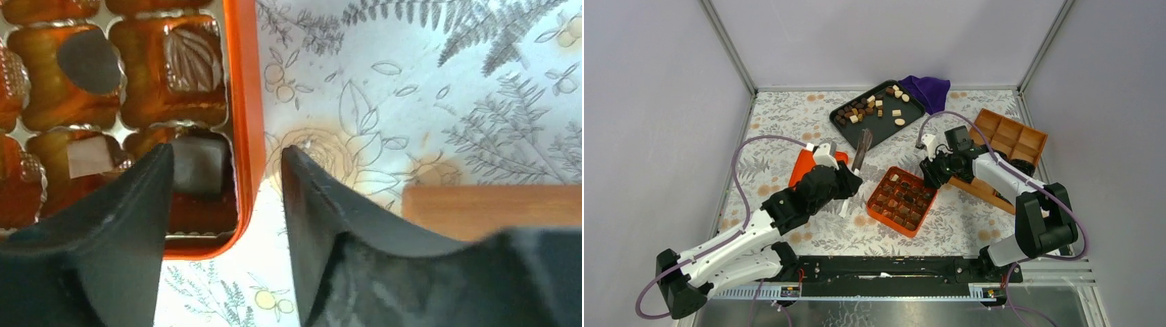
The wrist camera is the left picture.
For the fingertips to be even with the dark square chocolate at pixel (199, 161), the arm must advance 0.9 inches.
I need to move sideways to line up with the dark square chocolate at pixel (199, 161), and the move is 0.5 inches to the left.
